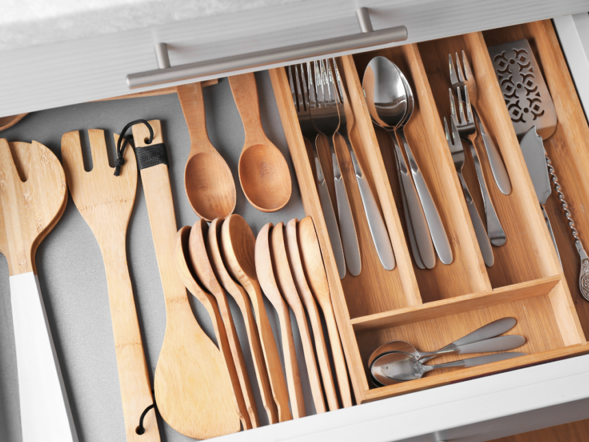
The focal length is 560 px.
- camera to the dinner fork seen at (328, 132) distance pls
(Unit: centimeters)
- roughly 52.0 cm
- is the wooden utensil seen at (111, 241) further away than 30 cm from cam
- yes
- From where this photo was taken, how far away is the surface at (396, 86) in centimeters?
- roughly 51.5 cm
